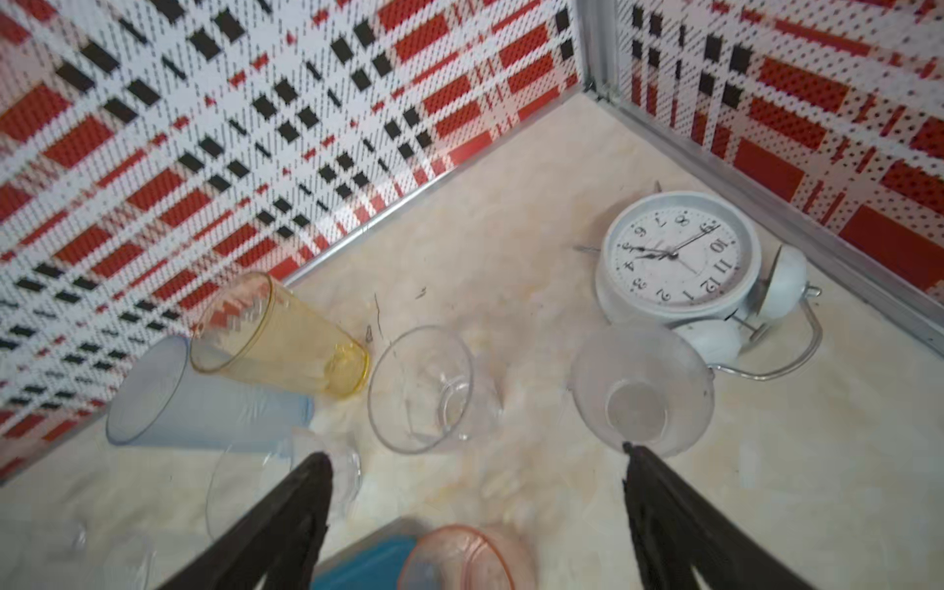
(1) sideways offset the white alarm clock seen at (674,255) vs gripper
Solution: Right: 5.9 inches.
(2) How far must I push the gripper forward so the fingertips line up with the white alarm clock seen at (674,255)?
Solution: About 6.9 inches.
